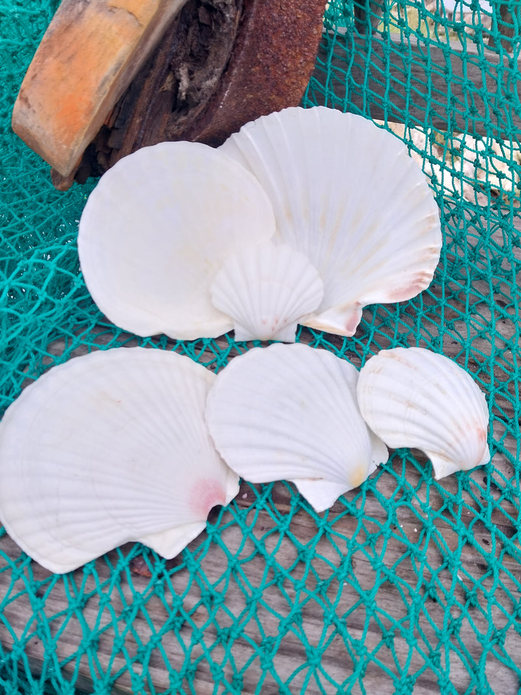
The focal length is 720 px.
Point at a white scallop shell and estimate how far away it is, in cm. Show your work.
Location: (345, 206)
Edge pixels: (279, 113), (408, 298)
Span in the image = √((408 - 279)² + (298 - 113)²) = 226 px
Real span ≈ 12.0 cm
Distance from the camera = focal length × real span / span in the image = 720 × 12.0 / 226 = 38.2 cm
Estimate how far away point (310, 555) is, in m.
0.32
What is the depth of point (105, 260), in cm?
34.6
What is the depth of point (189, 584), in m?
0.31
